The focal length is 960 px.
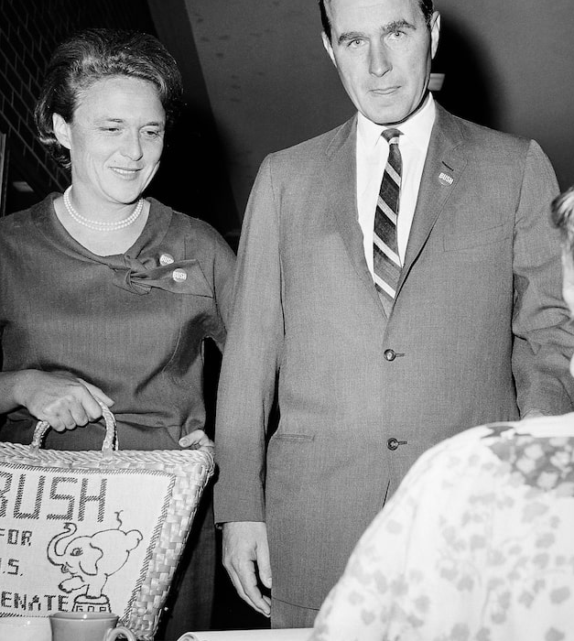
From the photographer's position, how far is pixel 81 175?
2.08 meters

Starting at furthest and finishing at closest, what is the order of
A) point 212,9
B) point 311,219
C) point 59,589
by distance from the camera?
point 212,9 > point 311,219 > point 59,589

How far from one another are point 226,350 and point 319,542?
1.32 feet

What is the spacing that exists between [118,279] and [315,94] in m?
5.47

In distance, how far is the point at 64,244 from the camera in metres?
2.01

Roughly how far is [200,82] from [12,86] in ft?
11.3

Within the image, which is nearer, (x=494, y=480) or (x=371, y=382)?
(x=494, y=480)

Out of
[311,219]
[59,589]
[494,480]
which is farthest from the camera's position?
[311,219]

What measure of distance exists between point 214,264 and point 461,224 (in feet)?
1.89

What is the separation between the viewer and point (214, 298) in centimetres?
206

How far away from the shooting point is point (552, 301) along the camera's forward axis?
5.58ft

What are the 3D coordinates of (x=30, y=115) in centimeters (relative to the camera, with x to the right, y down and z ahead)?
(-111, -88, 412)

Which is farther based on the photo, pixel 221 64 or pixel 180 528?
pixel 221 64

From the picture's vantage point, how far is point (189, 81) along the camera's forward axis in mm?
7106

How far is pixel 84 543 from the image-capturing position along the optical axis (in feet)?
5.10

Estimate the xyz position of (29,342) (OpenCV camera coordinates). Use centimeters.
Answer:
(-53, 4, 194)

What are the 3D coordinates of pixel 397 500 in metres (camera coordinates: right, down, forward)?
(0.08, 0.14, 0.73)

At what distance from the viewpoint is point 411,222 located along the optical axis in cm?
180

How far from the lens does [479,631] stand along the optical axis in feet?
2.28

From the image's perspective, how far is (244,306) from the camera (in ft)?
6.05

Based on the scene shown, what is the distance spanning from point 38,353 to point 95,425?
199 millimetres

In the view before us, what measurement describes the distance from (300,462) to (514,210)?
0.61 meters
